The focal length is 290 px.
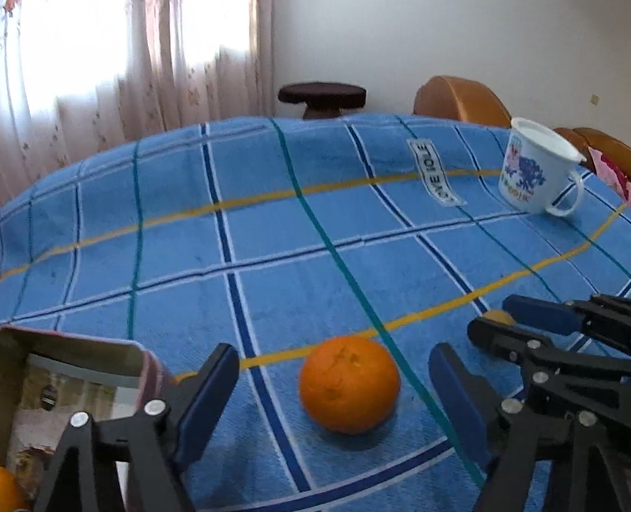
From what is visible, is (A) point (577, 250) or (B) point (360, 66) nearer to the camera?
(A) point (577, 250)

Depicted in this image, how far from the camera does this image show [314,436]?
0.119m

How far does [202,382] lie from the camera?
0.274 ft

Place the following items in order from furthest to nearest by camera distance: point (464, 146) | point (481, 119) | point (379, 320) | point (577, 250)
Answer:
point (481, 119), point (464, 146), point (577, 250), point (379, 320)

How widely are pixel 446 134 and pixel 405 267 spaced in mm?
220

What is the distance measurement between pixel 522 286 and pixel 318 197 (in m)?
0.198

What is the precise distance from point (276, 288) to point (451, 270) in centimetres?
13.0

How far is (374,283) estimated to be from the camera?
0.195m

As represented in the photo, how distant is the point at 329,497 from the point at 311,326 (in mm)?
98

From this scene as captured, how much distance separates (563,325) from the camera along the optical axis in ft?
0.402

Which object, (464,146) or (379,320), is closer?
(379,320)

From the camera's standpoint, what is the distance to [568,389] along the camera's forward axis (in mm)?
67

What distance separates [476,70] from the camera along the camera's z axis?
168.6 centimetres

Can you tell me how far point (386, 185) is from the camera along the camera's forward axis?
28.9 centimetres

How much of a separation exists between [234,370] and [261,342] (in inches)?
1.95

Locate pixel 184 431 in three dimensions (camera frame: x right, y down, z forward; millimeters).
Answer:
(-37, 47, 63)

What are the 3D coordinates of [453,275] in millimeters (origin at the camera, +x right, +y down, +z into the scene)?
(102, 14, 200)

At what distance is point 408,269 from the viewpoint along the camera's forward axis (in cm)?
20.5

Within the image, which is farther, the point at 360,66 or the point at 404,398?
the point at 360,66

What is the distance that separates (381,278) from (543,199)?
247 millimetres

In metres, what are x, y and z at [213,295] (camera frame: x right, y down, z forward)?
(-0.068, 0.026, 0.185)

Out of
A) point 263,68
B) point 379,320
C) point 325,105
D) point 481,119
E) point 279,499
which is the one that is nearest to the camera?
point 279,499

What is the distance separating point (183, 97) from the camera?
1.238 meters
